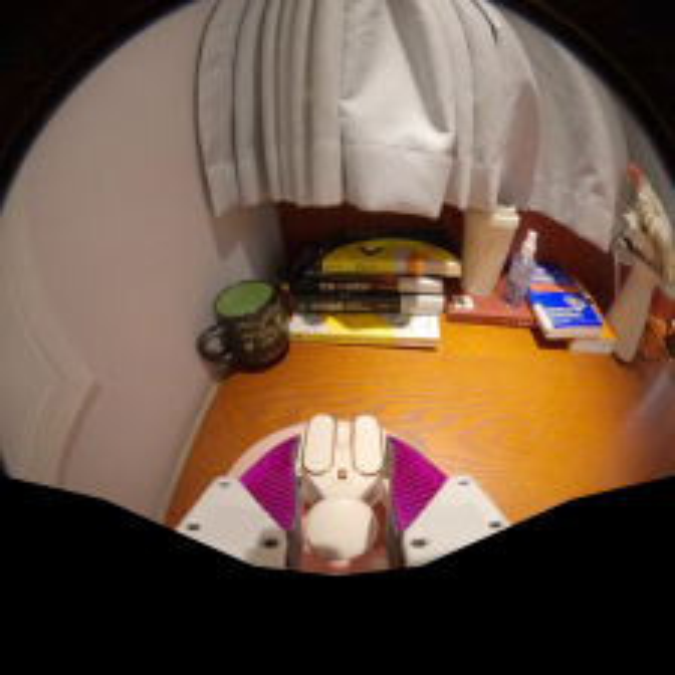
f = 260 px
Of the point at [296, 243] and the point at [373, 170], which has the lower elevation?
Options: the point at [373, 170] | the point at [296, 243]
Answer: the point at [296, 243]
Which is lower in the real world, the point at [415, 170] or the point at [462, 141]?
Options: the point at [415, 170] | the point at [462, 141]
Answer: the point at [415, 170]
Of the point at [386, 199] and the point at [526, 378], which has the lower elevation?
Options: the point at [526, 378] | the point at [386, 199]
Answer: the point at [526, 378]
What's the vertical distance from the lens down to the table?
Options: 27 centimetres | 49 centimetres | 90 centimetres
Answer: 27 centimetres
